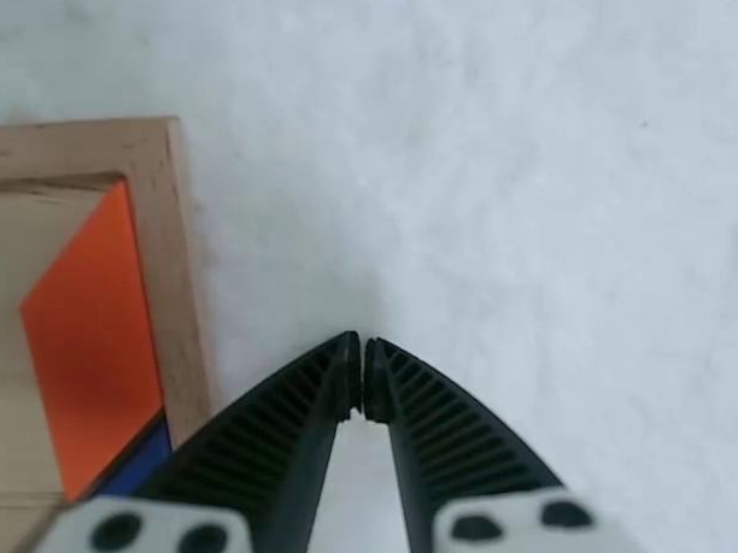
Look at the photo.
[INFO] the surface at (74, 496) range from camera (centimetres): 12.3
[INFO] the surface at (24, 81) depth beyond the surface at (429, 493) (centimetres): 2.3
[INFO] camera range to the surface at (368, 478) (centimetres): 13.4
